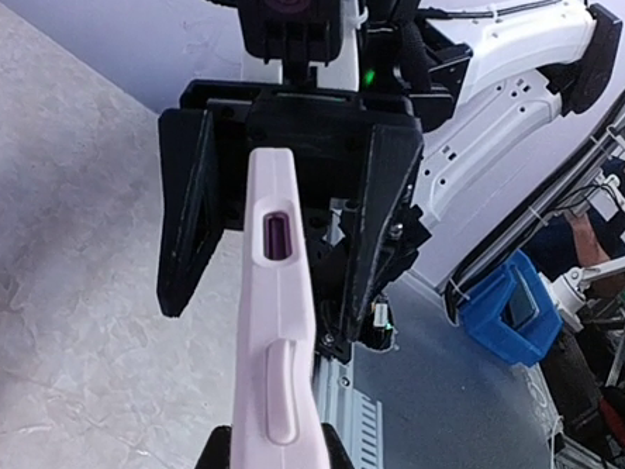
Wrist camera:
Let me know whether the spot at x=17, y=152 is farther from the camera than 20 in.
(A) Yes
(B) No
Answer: (B)
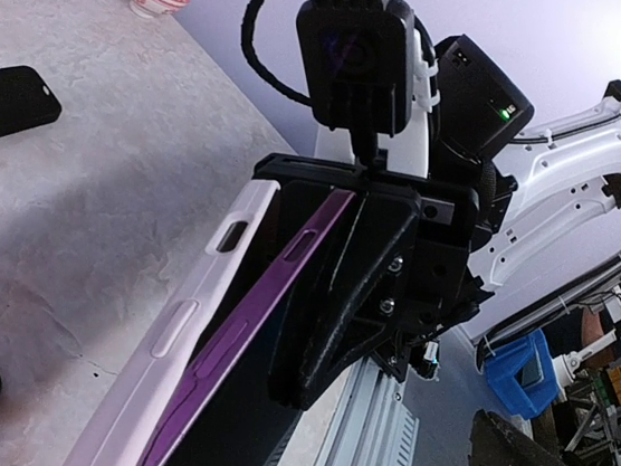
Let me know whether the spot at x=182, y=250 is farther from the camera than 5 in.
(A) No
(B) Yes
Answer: (B)
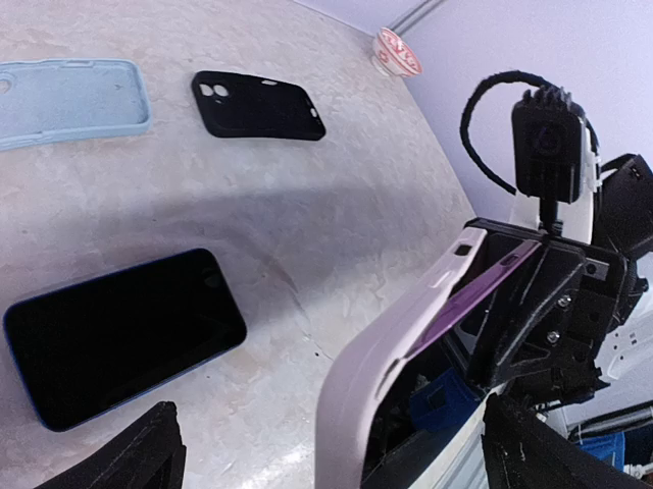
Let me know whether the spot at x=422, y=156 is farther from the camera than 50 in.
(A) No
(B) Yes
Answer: (A)
